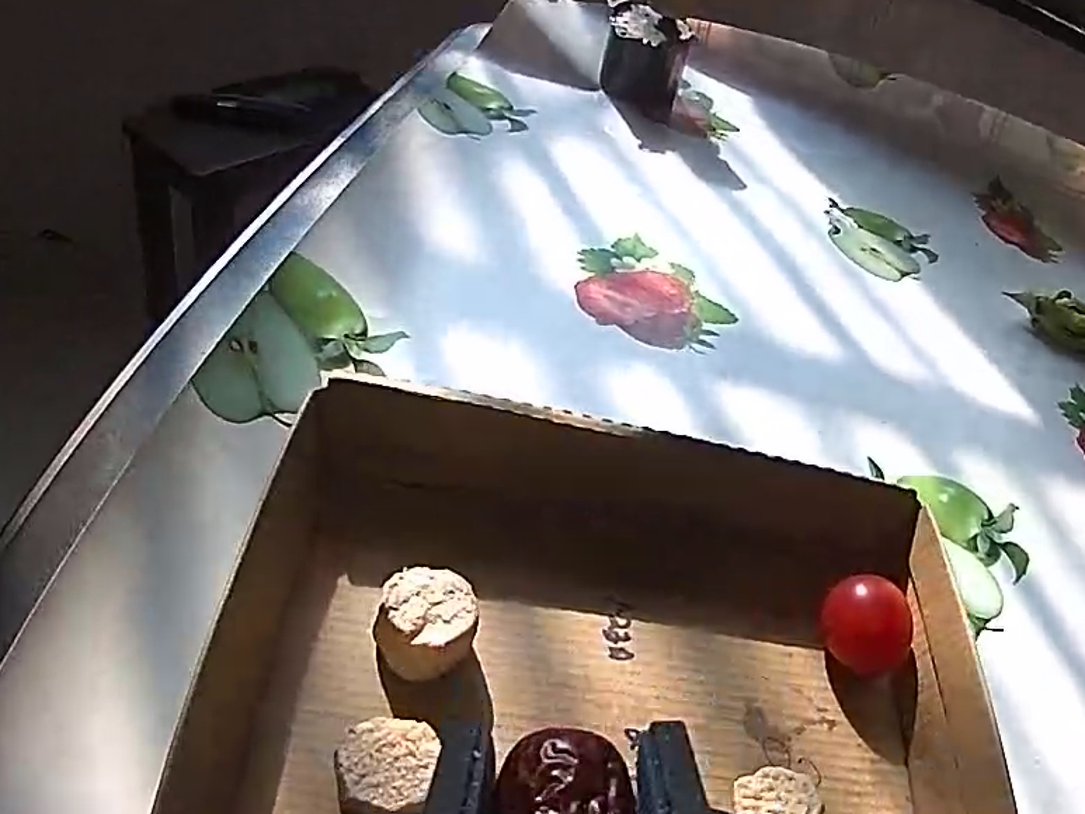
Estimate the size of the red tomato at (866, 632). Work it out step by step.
Real size ≈ 3.2 cm
Edge pixels: (866, 574), (866, 675)
Size in the image = 675 - 574 = 101 px
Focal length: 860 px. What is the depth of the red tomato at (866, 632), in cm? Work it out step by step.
Distance from the camera = focal length · real size / size in the image = 860 · 3.2 / 101 = 27.2 cm
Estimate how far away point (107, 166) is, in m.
1.384
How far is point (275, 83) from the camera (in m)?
1.101
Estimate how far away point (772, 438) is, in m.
0.339
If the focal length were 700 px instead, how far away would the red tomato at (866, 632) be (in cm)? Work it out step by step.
Distance from the camera = focal length · real size / size in the image = 700 · 3.2 / 101 = 22.2 cm
